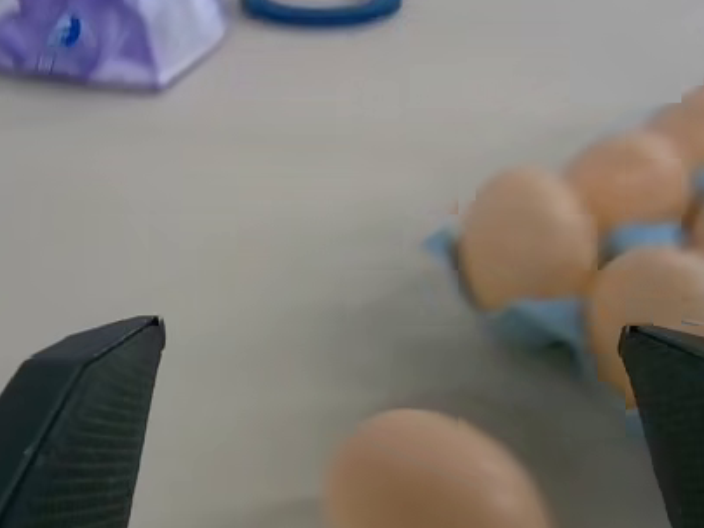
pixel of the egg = column 438, row 520
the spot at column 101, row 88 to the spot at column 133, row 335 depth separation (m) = 0.294
